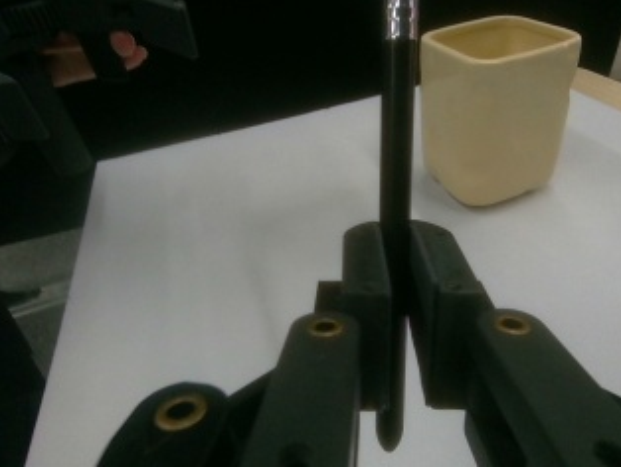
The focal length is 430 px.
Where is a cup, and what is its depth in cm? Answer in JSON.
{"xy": [529, 54], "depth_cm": 25.0}
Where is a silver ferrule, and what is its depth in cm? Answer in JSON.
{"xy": [406, 16], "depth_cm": 7.9}
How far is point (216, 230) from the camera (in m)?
0.33
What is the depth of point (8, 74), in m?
0.22
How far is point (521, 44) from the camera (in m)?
0.31
